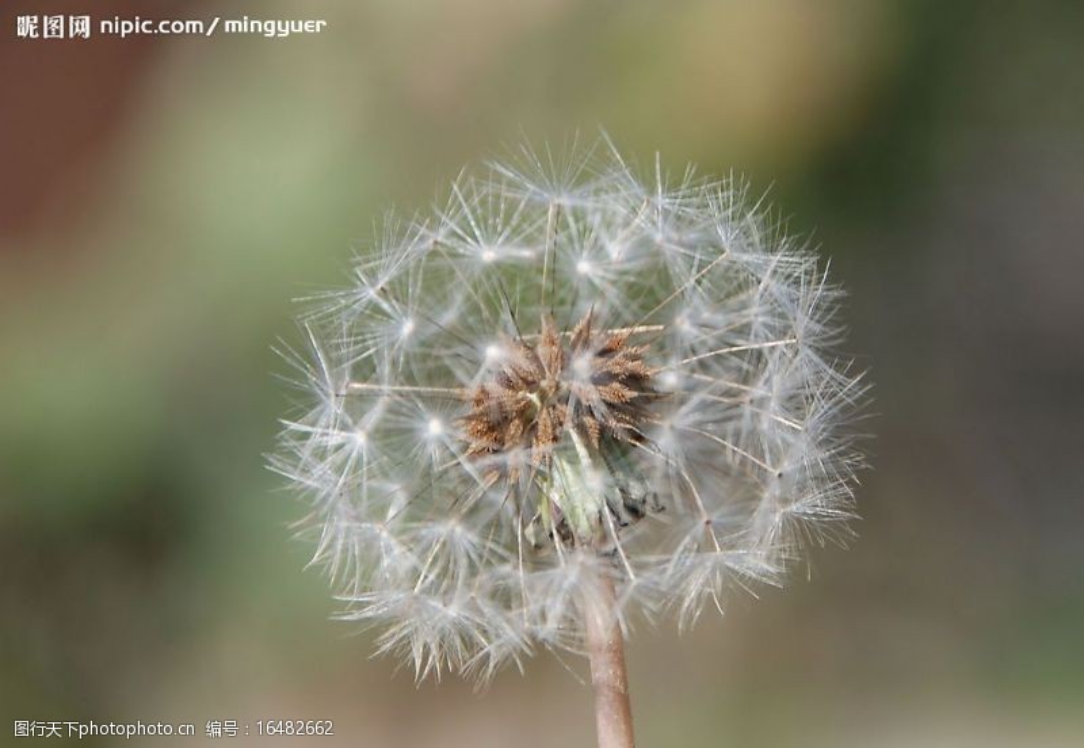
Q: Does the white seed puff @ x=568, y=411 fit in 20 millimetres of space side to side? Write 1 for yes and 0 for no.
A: 0
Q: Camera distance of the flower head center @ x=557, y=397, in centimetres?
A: 10.7 centimetres
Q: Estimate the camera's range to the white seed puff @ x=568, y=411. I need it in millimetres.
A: 106 millimetres
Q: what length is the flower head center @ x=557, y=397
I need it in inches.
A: 0.5 inches
